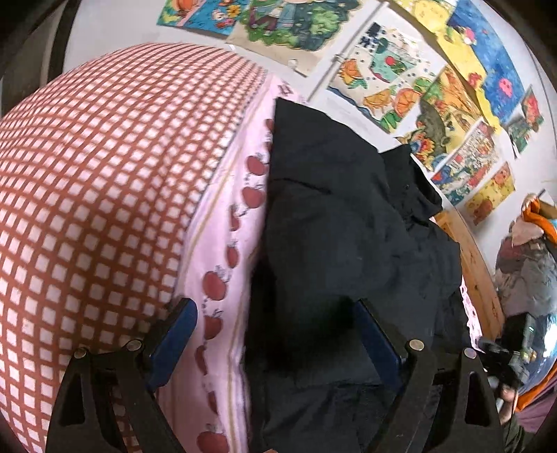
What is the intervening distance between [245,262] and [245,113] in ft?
0.383

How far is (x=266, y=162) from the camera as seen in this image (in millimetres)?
165

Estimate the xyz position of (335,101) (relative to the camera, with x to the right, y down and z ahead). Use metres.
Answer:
(0.173, -0.412, 0.511)

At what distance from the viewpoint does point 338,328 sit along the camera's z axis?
114 millimetres

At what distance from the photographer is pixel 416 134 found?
0.543 metres

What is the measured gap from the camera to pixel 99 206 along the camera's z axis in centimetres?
6.7

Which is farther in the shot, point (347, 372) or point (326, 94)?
point (326, 94)

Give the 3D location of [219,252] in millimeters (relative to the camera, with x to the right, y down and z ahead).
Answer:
(-34, 6, 126)

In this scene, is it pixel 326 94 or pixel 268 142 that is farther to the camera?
pixel 326 94

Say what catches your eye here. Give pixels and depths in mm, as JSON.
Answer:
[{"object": "red-checked quilt", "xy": [97, 174], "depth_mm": 65}]

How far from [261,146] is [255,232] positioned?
0.234 ft

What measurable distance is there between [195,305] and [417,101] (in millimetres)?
768

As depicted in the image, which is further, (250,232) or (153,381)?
(250,232)

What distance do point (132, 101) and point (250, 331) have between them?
0.551 ft

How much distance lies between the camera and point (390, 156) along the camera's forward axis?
303 mm

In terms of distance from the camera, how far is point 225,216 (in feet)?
0.428

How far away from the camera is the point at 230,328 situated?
0.419 feet

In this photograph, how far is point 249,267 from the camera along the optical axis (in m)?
0.146
